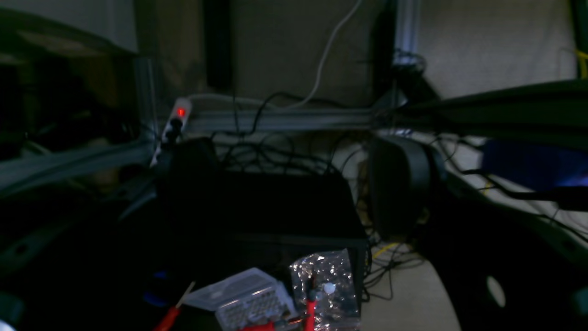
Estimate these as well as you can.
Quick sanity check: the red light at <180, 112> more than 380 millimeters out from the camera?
yes
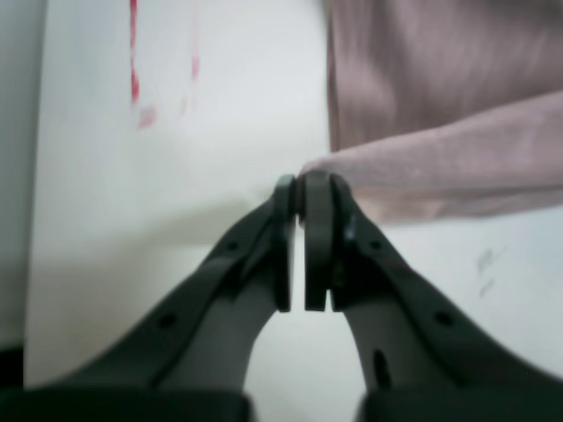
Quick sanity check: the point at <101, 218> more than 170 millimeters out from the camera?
yes
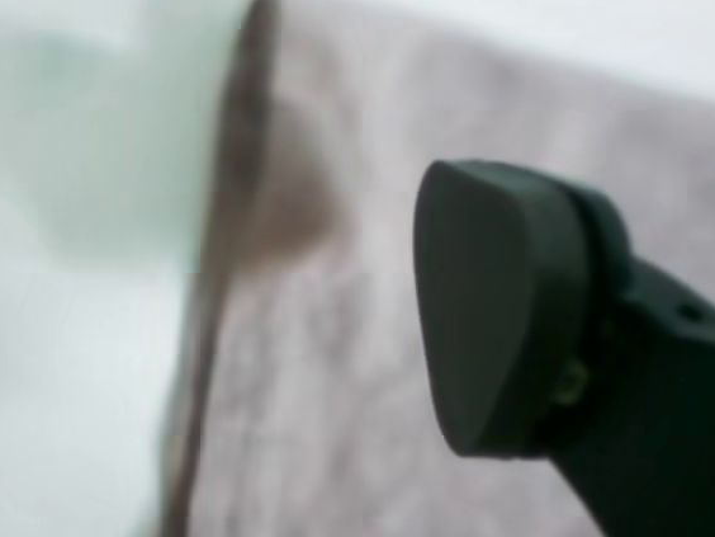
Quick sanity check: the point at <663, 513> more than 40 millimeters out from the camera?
yes
